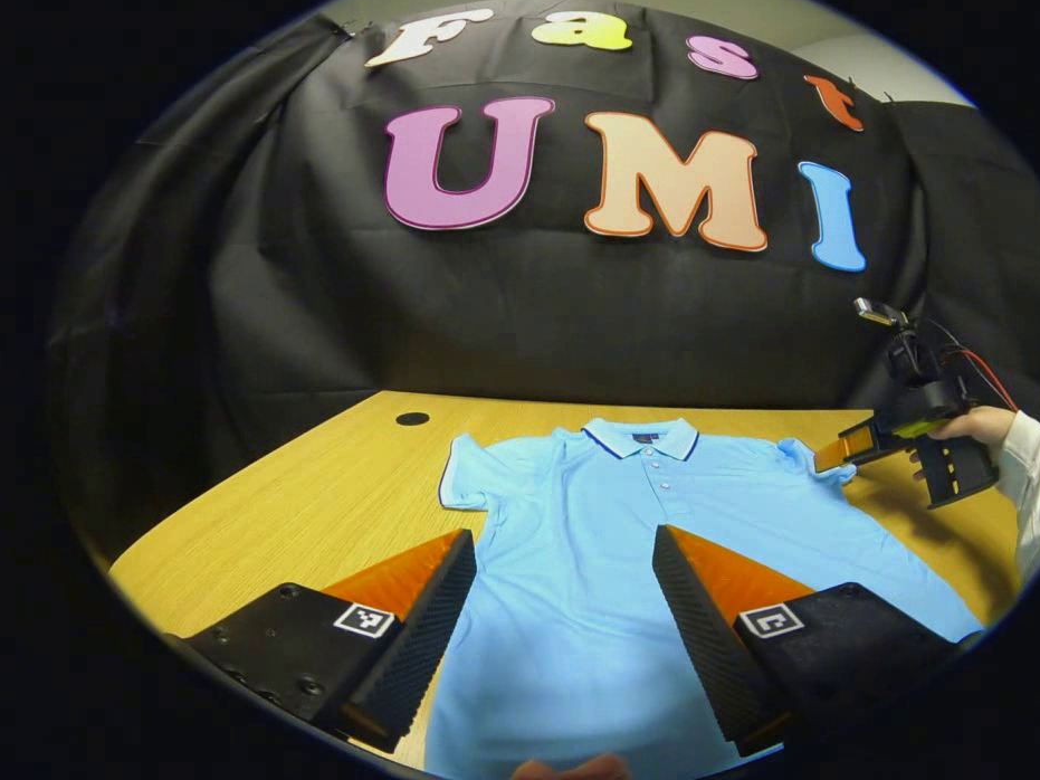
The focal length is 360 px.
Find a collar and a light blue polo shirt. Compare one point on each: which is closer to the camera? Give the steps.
Collar: at (676, 440), depth ≈ 46.3 cm
Light blue polo shirt: at (587, 513), depth ≈ 31.8 cm
Depths: 31.8 < 46.3
Closer: light blue polo shirt
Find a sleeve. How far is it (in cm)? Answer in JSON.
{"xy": [493, 474], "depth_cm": 38.0}
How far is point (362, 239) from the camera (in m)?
0.527
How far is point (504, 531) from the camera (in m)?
0.281
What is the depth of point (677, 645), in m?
0.158
